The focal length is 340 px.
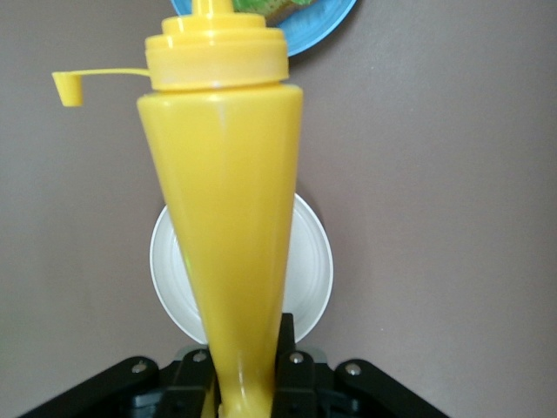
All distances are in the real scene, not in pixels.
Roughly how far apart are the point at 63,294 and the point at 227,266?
0.424 meters

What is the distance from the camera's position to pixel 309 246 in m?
0.348

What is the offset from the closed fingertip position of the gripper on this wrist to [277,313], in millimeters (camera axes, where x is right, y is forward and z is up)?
(10, -47, 24)

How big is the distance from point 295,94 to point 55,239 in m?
0.434

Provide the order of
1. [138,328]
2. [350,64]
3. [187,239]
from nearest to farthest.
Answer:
[187,239] < [350,64] < [138,328]

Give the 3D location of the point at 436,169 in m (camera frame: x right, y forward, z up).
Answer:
(0.150, 0.324, 0.040)

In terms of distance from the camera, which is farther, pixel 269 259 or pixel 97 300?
pixel 97 300

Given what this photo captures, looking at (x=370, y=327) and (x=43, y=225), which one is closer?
(x=370, y=327)

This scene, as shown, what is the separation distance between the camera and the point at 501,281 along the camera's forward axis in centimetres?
32.9

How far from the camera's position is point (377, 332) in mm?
359

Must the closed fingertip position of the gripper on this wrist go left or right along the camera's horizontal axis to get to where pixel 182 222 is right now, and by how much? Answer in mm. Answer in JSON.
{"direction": "left", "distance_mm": 18}

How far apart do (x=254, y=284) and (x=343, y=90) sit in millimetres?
271

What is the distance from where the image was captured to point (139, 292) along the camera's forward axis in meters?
0.404

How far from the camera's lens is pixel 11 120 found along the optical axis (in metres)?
0.396

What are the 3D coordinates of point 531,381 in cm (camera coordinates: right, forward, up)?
(25.4, 33.9, -17.4)

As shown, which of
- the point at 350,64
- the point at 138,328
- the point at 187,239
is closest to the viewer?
the point at 187,239

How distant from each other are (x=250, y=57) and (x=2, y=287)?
525 millimetres

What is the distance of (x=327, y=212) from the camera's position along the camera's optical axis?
0.348 m

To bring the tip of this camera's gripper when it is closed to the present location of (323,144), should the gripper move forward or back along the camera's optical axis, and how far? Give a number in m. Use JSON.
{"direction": "forward", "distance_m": 0.175}

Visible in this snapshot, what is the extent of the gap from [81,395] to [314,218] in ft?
0.819

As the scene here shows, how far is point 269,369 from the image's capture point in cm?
11.8

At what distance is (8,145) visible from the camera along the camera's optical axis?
40.3cm

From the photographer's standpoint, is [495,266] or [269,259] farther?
[495,266]

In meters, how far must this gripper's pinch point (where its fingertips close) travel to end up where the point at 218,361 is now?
0.052

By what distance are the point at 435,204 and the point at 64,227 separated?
42.3cm

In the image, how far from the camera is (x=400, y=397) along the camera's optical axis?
0.096m

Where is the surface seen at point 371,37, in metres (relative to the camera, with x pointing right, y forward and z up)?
(0.085, 0.316, 0.164)
